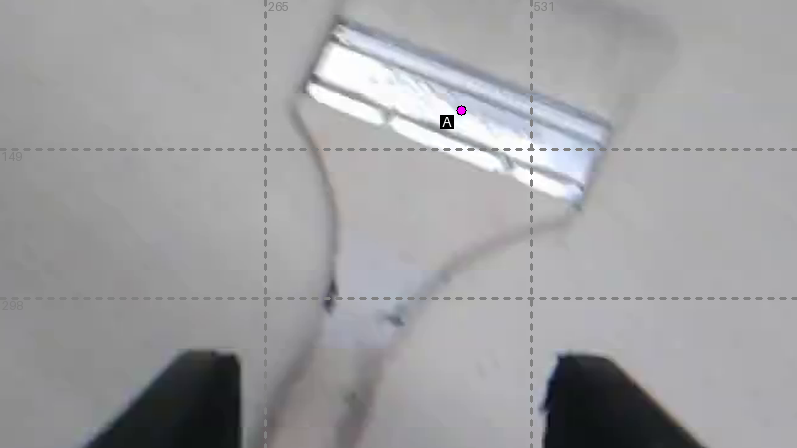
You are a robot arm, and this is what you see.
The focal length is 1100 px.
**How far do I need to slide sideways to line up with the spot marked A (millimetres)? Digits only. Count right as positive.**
25

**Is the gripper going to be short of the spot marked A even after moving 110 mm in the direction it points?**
yes

